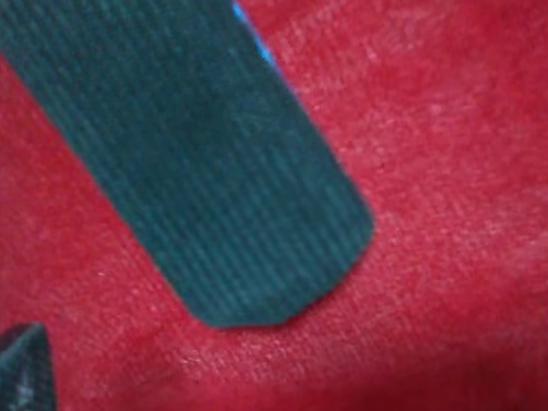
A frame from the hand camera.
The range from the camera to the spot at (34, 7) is 0.15 meters.
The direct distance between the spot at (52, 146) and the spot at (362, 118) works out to 0.09 meters.
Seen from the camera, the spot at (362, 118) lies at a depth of 0.18 meters.
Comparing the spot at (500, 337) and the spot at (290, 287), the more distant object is the spot at (500, 337).
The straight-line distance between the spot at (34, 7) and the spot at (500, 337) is 0.15 meters.
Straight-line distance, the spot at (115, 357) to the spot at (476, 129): 0.13 meters.
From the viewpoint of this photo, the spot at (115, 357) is 0.21 meters away.
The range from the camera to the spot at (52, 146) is 0.19 meters.
